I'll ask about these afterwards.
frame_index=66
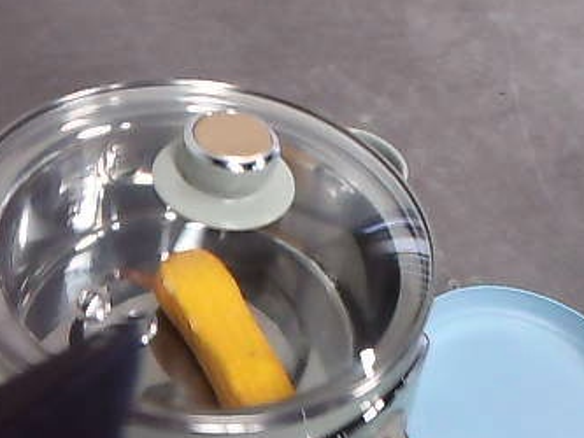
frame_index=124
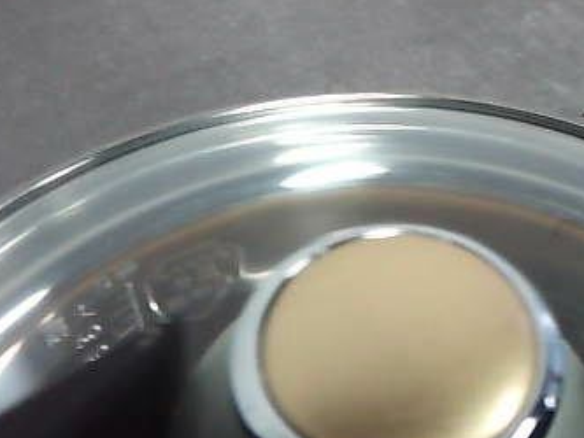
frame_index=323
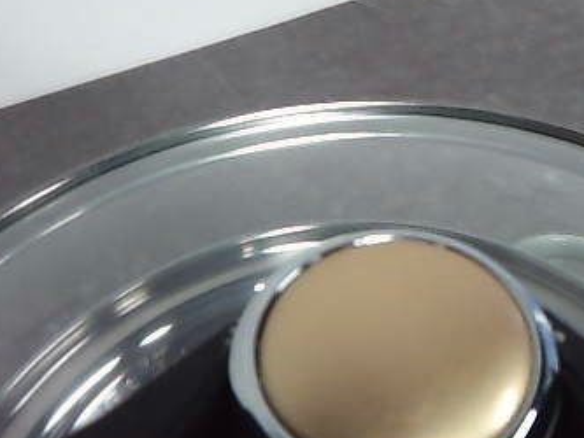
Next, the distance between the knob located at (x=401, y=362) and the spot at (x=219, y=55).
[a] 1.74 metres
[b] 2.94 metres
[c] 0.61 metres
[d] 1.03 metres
c
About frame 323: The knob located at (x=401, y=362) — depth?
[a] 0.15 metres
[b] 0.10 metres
b
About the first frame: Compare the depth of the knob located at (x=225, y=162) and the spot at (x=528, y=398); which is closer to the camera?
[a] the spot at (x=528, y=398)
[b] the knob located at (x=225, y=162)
b
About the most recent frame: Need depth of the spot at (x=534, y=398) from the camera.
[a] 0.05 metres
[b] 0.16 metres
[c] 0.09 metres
c
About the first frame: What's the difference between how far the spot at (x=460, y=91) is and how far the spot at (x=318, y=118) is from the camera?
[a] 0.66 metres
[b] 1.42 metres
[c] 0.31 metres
c
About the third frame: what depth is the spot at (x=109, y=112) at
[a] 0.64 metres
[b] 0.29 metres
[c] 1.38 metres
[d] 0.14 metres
a
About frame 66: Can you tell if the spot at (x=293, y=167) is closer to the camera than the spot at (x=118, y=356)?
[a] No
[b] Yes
a
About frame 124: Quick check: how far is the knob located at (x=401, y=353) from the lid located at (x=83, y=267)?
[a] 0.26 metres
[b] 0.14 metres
b
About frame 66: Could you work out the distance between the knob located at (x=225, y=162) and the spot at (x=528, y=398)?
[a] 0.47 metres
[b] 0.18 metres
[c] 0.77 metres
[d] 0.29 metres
d
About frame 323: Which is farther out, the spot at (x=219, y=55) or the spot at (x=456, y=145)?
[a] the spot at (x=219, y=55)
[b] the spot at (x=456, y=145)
a
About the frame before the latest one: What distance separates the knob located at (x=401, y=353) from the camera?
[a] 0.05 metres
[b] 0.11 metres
b
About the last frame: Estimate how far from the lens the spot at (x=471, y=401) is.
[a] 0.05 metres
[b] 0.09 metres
b
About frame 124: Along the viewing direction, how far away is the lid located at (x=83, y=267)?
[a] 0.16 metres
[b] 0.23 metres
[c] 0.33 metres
b
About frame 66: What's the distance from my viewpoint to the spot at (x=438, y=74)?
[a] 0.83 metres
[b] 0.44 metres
a
